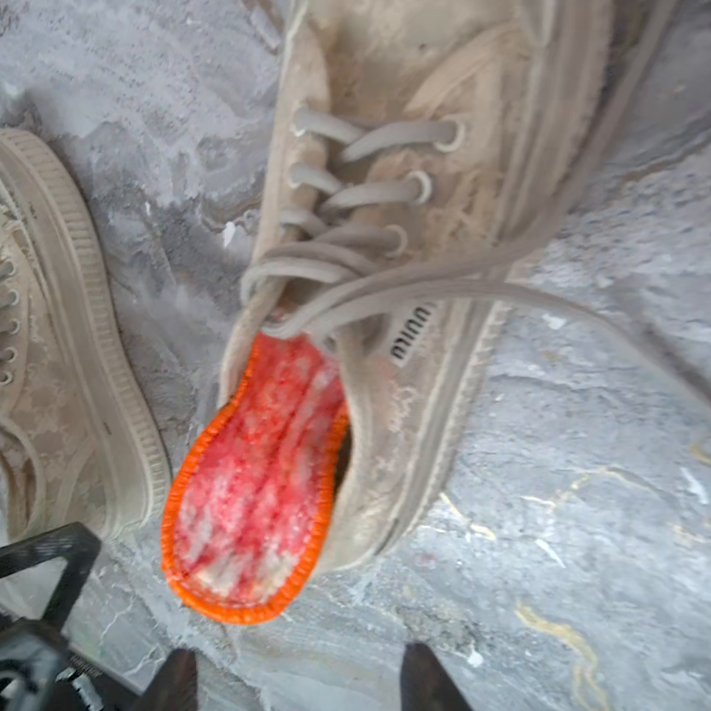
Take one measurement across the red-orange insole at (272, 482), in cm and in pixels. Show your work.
Real size ≈ 5.2 cm
Edge pixels: (189, 456), (332, 501)
Apparent size = sqrt((332 - 189)^2 + (501 - 456)^2) = 150 px
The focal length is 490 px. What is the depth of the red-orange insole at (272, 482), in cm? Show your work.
Distance from the camera = focal length * real size / apparent size = 490 * 5.2 / 150 = 17.0 cm
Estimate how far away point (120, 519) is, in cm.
30.4
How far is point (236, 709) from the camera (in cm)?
34.8
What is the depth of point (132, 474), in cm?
30.6
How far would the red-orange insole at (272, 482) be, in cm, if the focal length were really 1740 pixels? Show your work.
Distance from the camera = focal length * real size / apparent size = 1740 * 5.2 / 150 = 60.3 cm
